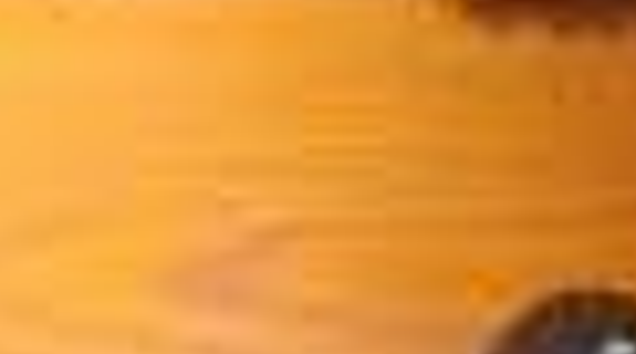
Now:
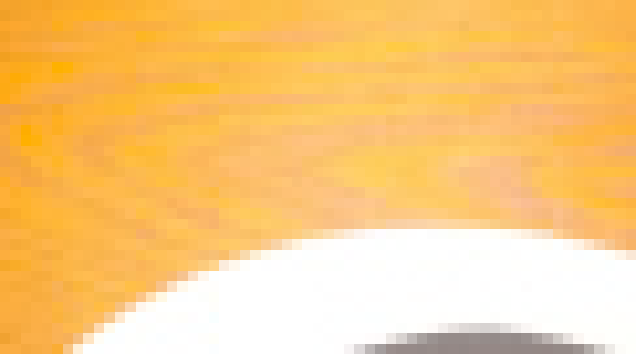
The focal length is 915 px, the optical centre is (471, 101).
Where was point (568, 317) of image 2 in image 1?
out of view
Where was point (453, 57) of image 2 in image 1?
out of view
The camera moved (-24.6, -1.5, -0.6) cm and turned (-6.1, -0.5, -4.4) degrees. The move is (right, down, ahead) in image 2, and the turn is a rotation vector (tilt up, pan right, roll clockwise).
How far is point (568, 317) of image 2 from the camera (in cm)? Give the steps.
In image 1: out of view, so can't triangulate
Depth ≈ 23.3 cm
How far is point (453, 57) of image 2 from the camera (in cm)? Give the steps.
In image 1: out of view, so can't triangulate
Depth ≈ 29.6 cm
